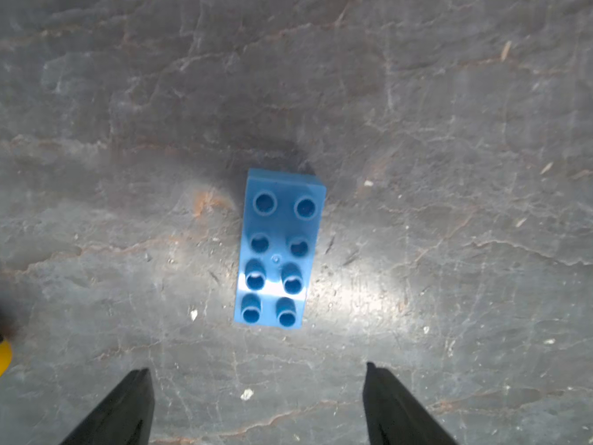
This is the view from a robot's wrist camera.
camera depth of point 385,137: 13.5cm.
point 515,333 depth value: 18.0cm.
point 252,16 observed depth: 11.2cm.
